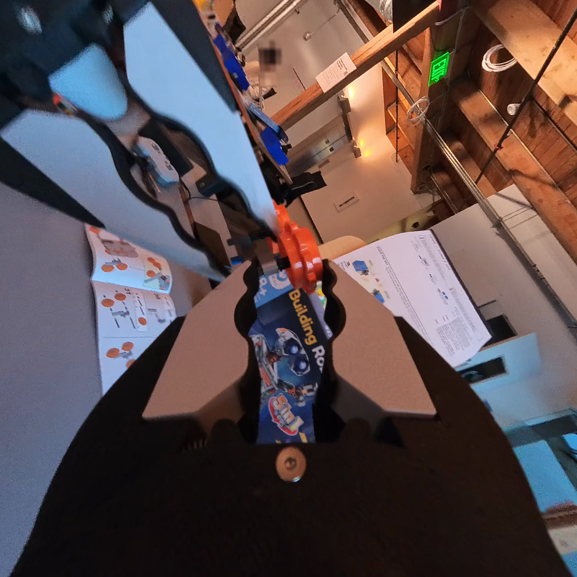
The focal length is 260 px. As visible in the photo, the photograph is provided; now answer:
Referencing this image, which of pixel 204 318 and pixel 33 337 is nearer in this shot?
pixel 204 318

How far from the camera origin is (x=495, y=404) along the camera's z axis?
12.194 feet

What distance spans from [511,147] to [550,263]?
170.6 cm

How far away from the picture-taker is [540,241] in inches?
142.99

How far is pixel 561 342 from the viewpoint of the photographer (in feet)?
11.444

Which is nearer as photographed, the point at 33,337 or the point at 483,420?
the point at 483,420

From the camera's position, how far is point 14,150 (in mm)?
93

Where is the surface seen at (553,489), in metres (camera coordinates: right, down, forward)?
(3.100, 2.336, 2.986)

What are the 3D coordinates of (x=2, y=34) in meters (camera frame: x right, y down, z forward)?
(-0.087, -0.078, 0.080)

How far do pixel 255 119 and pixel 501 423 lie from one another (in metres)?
5.011

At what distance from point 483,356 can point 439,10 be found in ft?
13.510

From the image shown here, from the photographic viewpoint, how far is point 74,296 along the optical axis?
0.327m

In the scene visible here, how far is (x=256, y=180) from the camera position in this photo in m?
0.124

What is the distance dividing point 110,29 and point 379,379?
15.0 centimetres

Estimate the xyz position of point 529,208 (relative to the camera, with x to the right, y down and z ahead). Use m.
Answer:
(3.609, -1.197, 3.736)

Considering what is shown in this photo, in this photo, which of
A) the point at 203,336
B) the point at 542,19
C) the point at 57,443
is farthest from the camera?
the point at 542,19

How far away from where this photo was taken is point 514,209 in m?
3.823

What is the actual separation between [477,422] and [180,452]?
6.7 cm

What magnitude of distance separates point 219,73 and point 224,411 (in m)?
0.123

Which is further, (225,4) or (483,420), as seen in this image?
(225,4)

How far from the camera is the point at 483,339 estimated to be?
0.552m

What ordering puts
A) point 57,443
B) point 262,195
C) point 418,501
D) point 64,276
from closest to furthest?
point 418,501 < point 262,195 < point 57,443 < point 64,276

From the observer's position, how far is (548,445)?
3094 mm
